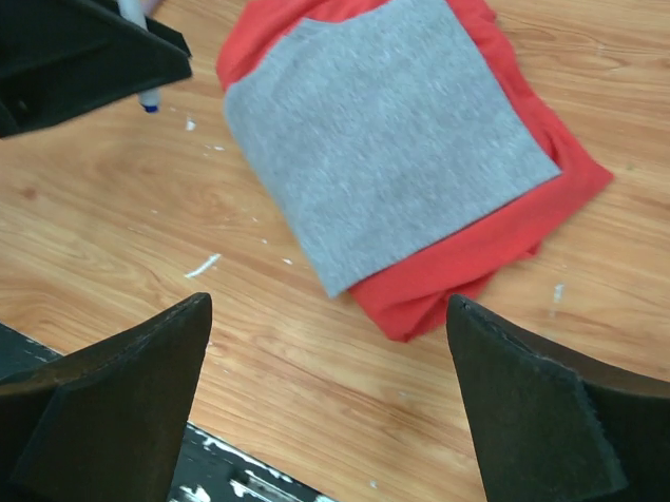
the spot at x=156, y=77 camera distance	190 millimeters.
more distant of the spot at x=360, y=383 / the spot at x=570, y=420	The spot at x=360, y=383.
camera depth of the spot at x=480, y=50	304 millimeters.
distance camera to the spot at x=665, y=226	270 millimeters.
